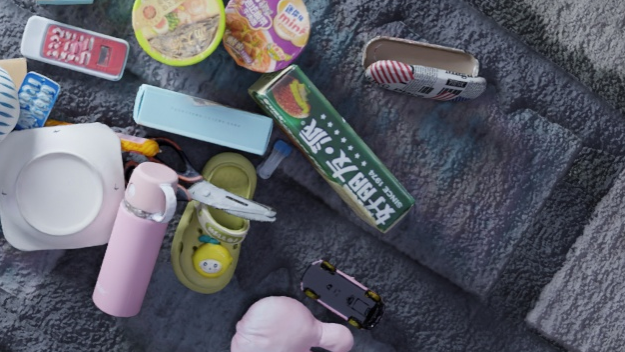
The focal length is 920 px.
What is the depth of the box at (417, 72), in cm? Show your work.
Edges: (362, 59), (486, 81)
Actual size ≈ 16.5 cm
Size in pixels = √((486 - 362)² + (81 - 59)²) = 126 px
Distance = focal length · actual size / size in pixels = 920 · 16.5 / 126 = 120.5 cm
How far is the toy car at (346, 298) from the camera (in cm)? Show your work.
Edges: (304, 271), (379, 320)
Actual size ≈ 12.2 cm
Size in pixels = √((379 - 304)² + (320 - 271)²) = 90 px
Distance = focal length · actual size / size in pixels = 920 · 12.2 / 90 = 124.7 cm
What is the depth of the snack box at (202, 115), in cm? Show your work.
Edges: (135, 103), (270, 137)
Actual size ≈ 18.0 cm
Size in pixels = √((270 - 135)² + (137 - 103)²) = 139 px
Distance = focal length · actual size / size in pixels = 920 · 18.0 / 139 = 119.1 cm
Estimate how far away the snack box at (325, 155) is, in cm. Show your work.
Edges: (268, 74), (399, 223)
Actual size ≈ 25.6 cm
Size in pixels = √((399 - 268)² + (223 - 74)²) = 198 px
Distance = focal length · actual size / size in pixels = 920 · 25.6 / 198 = 118.9 cm
